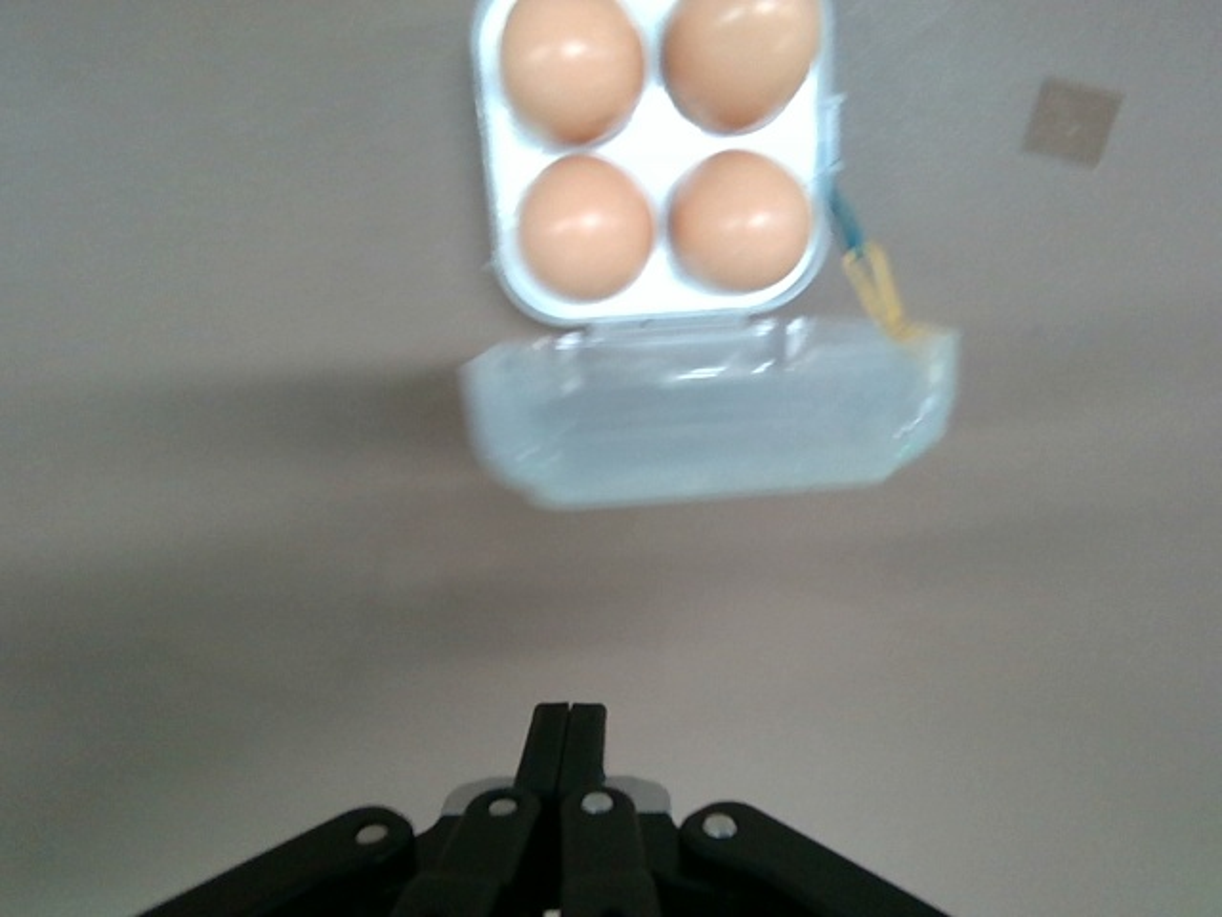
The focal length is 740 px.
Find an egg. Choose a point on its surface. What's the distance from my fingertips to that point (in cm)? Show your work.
Where the fingertips would meet: pixel (570, 746), depth ≈ 16.4 cm
Egg: pixel (736, 56), depth ≈ 19.5 cm
Ahead = object depth - fingertip depth = 19.5 - 16.4 = 3.1 cm
Right of the fingertips ≈ 4.2 cm
Down from the fingertips ≈ -17.1 cm
Total distance = √(ahead² + right² + down²) = √(3.1² + 4.2² + (-17.1)²) = 17.9 cm
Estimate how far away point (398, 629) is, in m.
0.30
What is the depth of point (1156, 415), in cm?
28.7
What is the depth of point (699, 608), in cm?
30.1
